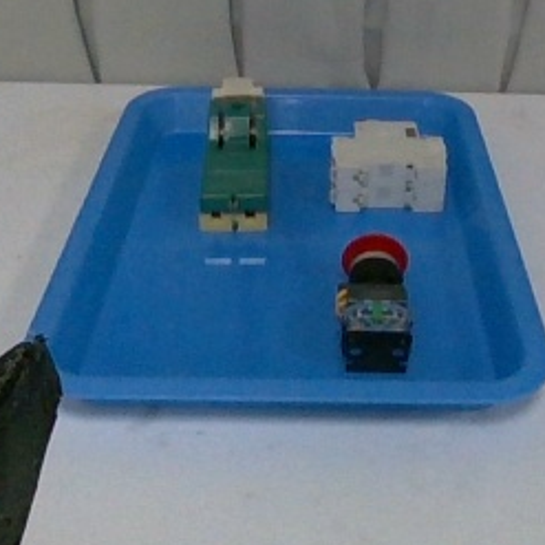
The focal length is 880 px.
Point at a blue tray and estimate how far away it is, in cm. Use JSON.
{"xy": [146, 310], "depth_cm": 50.4}
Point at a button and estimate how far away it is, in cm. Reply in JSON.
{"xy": [376, 301], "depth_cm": 46.1}
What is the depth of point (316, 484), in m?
0.40
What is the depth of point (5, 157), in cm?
64.5
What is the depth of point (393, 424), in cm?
43.4
